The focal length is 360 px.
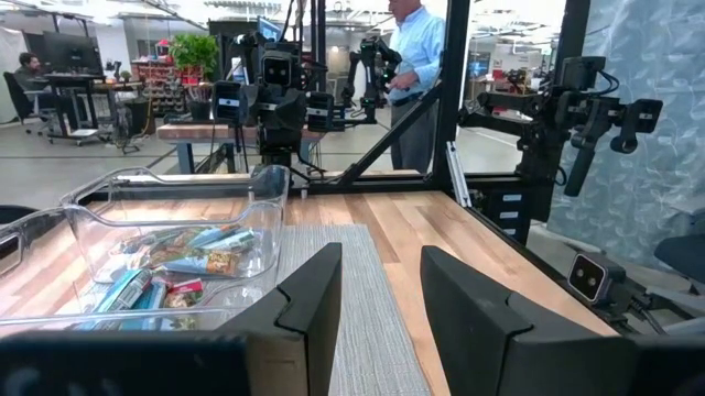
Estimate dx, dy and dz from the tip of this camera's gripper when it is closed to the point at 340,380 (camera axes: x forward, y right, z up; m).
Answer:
(0.182, -0.022, -0.128)

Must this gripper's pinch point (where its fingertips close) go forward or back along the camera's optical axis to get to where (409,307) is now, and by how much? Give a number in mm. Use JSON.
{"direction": "forward", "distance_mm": 274}

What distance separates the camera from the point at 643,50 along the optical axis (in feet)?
5.905

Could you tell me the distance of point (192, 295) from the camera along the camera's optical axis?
1.300 ft

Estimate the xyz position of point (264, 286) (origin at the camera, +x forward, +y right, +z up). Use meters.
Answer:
(0.417, -0.106, -0.100)

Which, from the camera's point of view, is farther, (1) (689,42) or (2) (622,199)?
(2) (622,199)

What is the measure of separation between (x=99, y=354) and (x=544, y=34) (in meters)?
4.765

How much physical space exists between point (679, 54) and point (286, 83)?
6.659ft

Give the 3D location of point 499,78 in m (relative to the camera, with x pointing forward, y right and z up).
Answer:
(4.091, 1.664, 1.413)

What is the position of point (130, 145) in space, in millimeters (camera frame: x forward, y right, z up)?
(4442, -2821, 695)

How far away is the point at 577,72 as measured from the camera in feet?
2.146

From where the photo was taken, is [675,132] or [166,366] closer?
[166,366]

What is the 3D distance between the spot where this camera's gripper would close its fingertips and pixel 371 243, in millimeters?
420

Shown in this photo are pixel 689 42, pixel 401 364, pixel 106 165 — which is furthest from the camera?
pixel 106 165

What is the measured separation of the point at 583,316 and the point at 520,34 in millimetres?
4388

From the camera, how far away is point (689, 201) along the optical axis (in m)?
1.720

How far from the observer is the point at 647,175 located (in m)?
1.891

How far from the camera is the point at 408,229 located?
0.587 meters

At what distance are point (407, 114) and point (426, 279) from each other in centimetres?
69.6

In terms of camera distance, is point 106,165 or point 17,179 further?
point 106,165

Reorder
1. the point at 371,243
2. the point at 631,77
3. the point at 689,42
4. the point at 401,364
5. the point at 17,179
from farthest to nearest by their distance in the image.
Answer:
the point at 17,179 > the point at 631,77 > the point at 689,42 > the point at 371,243 > the point at 401,364

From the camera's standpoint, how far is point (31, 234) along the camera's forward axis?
0.529m

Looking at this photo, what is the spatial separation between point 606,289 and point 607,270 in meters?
0.023

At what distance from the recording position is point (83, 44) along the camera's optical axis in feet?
13.900

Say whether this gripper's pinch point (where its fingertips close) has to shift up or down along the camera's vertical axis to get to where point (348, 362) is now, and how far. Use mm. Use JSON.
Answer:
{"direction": "down", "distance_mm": 122}

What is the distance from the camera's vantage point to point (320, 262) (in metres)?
0.091

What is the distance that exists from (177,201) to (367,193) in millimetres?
399
